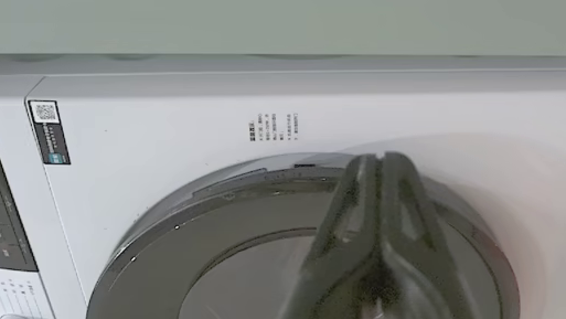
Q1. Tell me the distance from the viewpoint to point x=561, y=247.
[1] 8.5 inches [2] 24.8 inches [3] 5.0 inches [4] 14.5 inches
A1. 2

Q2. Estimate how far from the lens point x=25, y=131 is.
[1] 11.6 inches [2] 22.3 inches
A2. 2

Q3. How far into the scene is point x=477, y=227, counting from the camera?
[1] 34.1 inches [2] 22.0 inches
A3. 2

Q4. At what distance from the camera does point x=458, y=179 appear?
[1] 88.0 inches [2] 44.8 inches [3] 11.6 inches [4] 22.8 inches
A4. 4

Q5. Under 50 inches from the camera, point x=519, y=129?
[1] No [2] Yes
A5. 2

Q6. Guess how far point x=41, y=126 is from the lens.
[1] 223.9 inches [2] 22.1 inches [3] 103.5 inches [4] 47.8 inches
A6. 2

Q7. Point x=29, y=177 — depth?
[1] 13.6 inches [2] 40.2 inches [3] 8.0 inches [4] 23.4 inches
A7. 4

